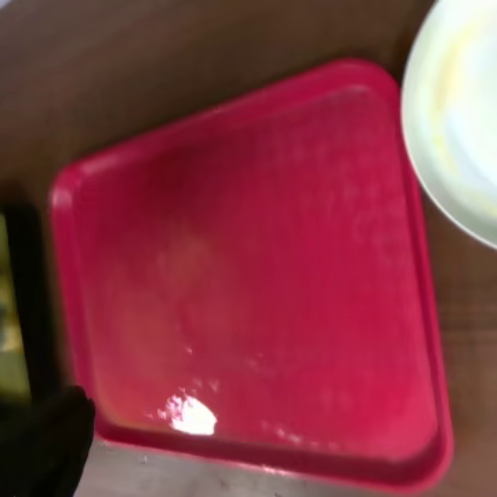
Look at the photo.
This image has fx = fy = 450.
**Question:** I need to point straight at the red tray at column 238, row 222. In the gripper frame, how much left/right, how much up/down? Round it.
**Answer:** Left by 2 inches, then down by 3 inches.

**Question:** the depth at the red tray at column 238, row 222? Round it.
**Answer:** 15 inches.

